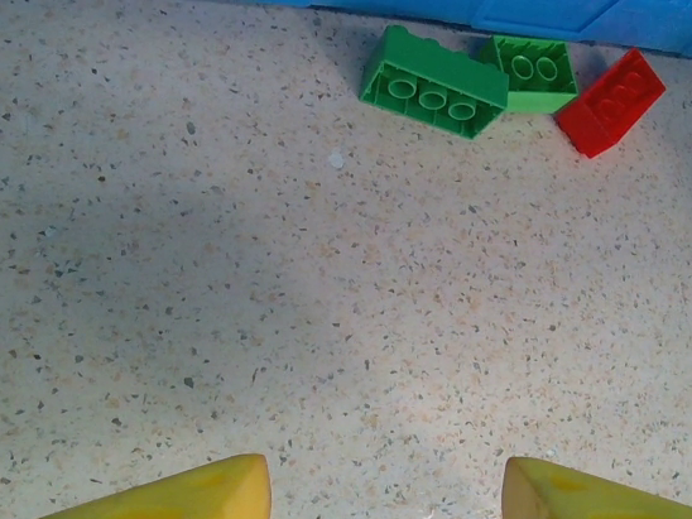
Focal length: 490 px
(1) If the arm must approach the green brick @ (417,78) from the side without crossing over the red lego @ (601,114) in the image, should it come from the right or left?
Solution: Left
(2) If someone said the green brick @ (417,78) is to the right of the red lego @ (601,114) in this photo, would they be right?
Solution: No
